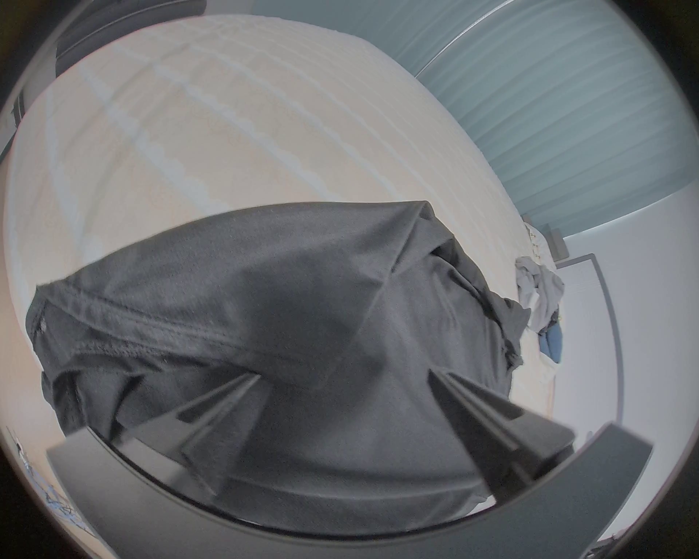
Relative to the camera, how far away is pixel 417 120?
0.332m

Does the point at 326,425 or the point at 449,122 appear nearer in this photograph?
the point at 326,425

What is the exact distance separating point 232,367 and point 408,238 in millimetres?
154

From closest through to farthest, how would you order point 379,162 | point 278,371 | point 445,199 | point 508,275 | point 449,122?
1. point 278,371
2. point 379,162
3. point 445,199
4. point 508,275
5. point 449,122

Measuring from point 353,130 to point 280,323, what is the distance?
0.766 feet

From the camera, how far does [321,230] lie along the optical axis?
0.424 feet

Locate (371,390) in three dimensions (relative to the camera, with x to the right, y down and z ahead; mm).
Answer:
(17, 79, 122)

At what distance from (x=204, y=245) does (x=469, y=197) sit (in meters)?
0.459

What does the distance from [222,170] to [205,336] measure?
4.46 inches

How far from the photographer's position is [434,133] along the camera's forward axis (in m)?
0.367

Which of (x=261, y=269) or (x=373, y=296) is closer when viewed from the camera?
(x=261, y=269)

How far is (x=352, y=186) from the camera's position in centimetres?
17.0

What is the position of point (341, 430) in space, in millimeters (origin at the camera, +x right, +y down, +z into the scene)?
(-5, 98, 101)

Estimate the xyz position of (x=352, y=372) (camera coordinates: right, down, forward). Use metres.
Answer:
(0.003, 0.063, 0.118)

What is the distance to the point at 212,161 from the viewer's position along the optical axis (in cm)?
10.6

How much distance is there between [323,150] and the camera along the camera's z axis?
162 millimetres

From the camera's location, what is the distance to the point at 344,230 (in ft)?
0.455

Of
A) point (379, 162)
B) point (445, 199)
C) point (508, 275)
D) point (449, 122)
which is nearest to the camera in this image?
point (379, 162)

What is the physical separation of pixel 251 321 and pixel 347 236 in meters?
0.088

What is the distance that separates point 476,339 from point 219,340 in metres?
0.273

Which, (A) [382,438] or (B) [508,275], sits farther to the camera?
(B) [508,275]

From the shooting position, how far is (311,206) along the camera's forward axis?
129mm

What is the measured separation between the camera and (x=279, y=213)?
0.115 meters
